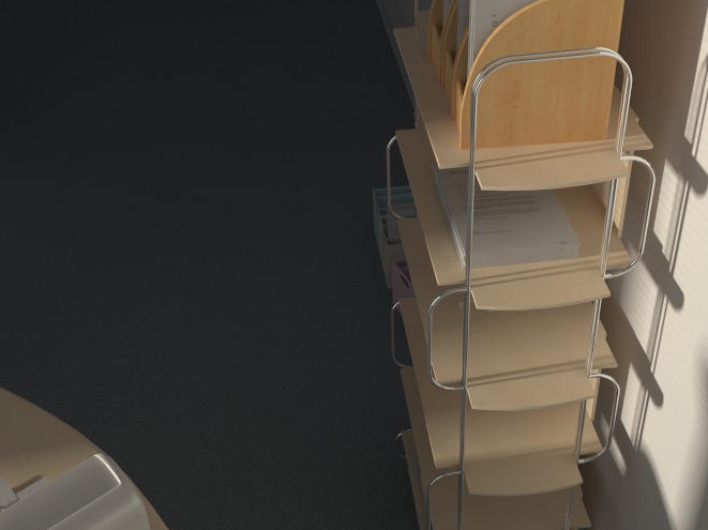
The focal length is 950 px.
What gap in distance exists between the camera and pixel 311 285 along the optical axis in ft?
11.5

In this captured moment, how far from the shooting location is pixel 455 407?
7.07 ft

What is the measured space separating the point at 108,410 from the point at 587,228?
182 cm

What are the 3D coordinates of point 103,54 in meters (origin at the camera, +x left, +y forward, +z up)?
(1.40, 5.18, 1.18)

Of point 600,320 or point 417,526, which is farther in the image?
point 417,526

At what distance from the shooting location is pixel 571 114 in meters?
1.57

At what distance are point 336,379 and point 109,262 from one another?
1117 millimetres

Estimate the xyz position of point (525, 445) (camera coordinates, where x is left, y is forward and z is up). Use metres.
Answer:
(-0.36, 2.06, -0.38)

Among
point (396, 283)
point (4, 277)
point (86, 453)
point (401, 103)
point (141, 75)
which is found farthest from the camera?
point (141, 75)

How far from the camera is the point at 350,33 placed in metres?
5.23

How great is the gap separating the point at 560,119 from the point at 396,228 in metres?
1.82

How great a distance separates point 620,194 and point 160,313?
2.06m

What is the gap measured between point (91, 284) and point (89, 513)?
202cm

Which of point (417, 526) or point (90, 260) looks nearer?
point (417, 526)

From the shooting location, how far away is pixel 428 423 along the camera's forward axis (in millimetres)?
2122

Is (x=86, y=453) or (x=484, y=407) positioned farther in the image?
(x=86, y=453)

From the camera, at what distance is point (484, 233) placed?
1.77 m

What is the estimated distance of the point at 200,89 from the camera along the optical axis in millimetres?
4788

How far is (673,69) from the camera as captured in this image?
164cm

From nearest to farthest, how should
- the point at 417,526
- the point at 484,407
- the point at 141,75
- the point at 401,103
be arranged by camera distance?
the point at 484,407
the point at 417,526
the point at 401,103
the point at 141,75

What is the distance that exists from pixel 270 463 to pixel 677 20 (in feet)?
5.87

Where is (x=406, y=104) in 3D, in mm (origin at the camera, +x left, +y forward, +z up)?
(-251, 4561, 773)

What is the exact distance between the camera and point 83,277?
3.60m
